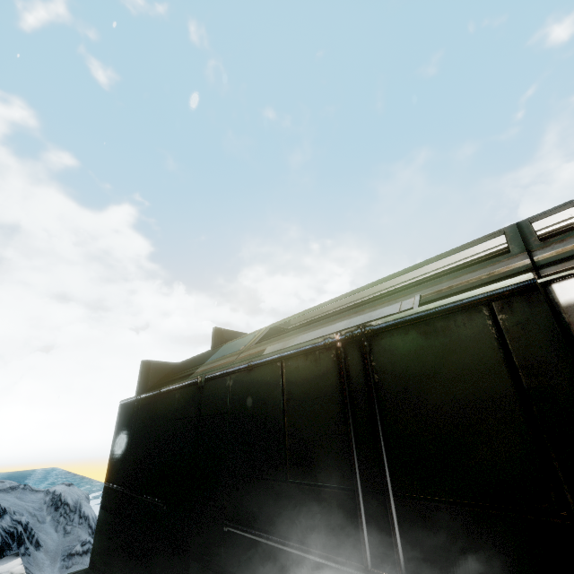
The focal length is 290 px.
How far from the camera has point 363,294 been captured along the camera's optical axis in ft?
19.9

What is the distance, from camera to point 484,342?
5.25 ft

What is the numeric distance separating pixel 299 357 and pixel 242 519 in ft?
5.09

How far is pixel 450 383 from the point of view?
1671 mm

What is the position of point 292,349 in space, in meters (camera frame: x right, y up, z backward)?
(0.05, -0.59, -2.71)

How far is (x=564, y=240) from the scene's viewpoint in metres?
1.95

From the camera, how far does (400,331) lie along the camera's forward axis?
1978mm

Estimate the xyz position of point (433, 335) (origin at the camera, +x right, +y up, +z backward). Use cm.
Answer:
(92, -31, -181)

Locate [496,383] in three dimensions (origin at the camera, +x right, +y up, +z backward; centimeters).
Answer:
(111, -51, -151)

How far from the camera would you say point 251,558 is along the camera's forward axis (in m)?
2.41

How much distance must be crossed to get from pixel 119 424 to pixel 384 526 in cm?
580

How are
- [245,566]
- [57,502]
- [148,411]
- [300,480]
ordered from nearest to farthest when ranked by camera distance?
[300,480], [245,566], [148,411], [57,502]

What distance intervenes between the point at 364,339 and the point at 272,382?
3.61ft

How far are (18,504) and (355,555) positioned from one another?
1189cm

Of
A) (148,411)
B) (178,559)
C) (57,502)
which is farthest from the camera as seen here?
(57,502)

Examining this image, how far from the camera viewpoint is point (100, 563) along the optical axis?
466cm

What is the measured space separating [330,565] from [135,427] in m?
4.41

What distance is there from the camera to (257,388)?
2.93m

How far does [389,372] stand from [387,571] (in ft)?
3.63

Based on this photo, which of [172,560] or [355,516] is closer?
[355,516]

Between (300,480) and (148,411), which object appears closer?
(300,480)

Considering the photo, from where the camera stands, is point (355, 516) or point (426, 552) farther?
point (355, 516)

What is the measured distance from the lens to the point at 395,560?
164 cm
